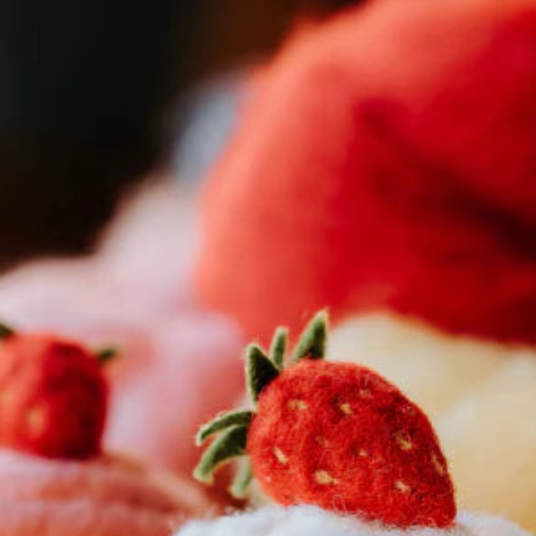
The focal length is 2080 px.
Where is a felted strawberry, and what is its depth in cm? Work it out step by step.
Location: (331, 437)
Opposite edges: (222, 412), (454, 493)
Size in pixels = √((454 − 222)² + (493 − 412)²) = 246 px
Real size ≈ 3.3 cm
Depth = focal length × real size / size in pixels = 2080 × 3.3 / 246 = 27.9 cm
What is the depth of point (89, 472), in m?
0.327
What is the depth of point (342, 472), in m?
0.280
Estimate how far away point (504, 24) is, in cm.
36.1
